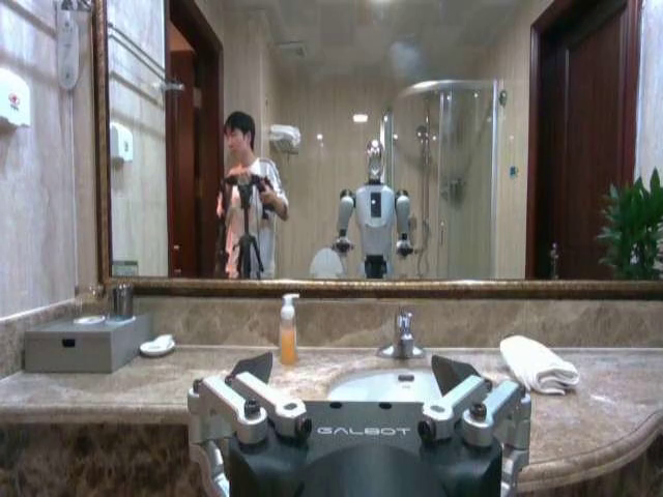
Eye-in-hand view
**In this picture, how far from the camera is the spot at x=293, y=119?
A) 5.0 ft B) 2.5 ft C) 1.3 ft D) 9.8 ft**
D

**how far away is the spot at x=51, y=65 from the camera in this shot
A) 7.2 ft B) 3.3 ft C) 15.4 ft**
B

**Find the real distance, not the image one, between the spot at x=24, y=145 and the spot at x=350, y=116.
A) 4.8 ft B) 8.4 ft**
B

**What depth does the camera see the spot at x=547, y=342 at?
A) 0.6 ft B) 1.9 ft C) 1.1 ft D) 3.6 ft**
D

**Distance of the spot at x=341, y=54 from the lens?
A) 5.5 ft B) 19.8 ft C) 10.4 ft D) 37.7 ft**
C

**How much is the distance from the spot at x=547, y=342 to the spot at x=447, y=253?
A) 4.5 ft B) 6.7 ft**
B

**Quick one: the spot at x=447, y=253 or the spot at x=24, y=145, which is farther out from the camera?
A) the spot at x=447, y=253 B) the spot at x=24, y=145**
A

